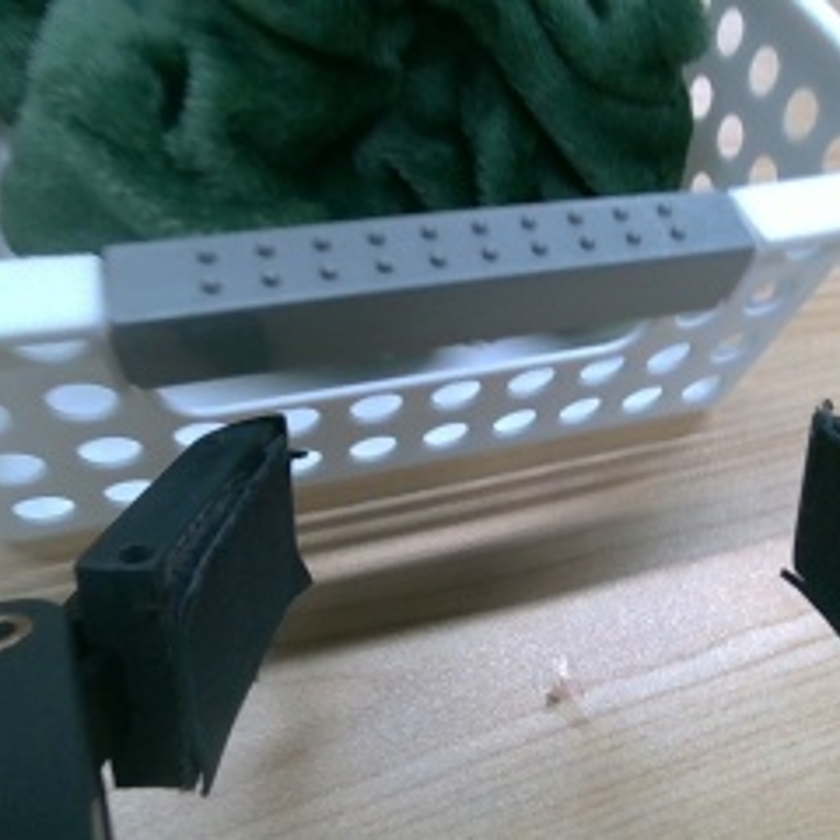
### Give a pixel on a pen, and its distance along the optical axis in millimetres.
No pen in view, so I can't say.

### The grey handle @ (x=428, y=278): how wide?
About 16 mm, judging by the image.

